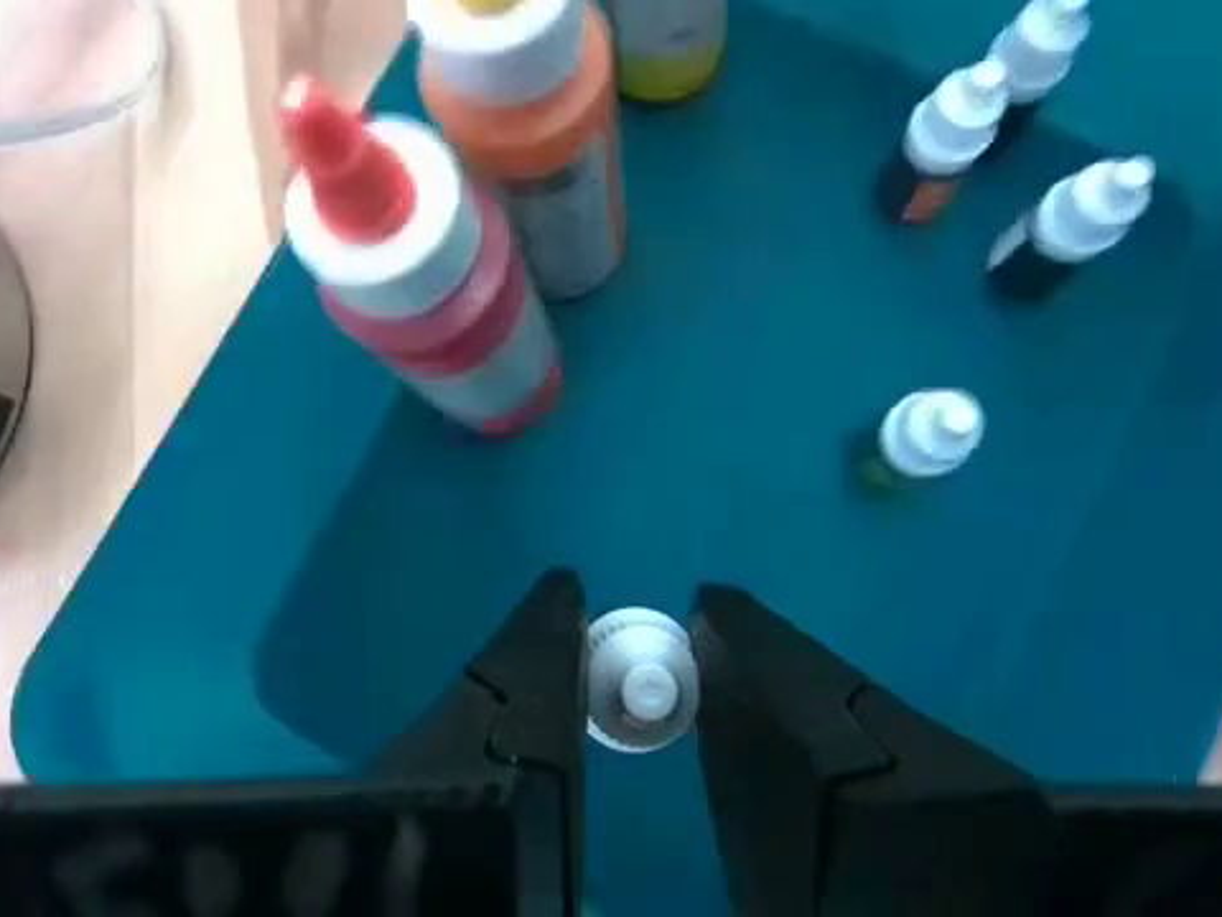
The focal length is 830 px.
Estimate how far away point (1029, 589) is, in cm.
19.8
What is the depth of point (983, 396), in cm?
20.7
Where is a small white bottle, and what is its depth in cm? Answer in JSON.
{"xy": [1037, 42], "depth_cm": 17.7}
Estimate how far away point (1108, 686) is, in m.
0.16
